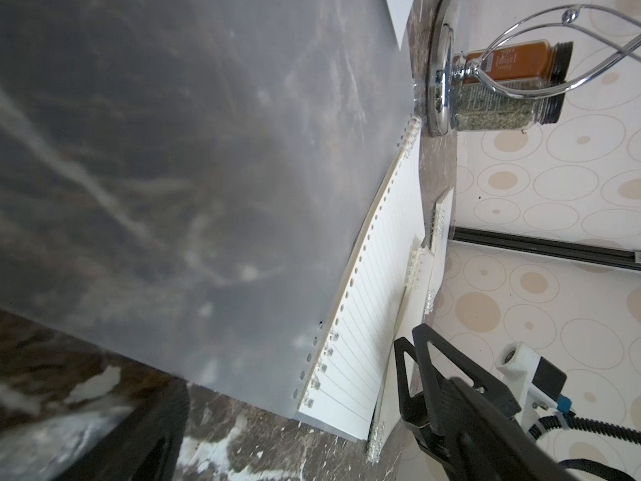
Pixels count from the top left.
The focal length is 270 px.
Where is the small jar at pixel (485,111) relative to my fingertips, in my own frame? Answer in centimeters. right 21.1, up 6.6, forward 29.4
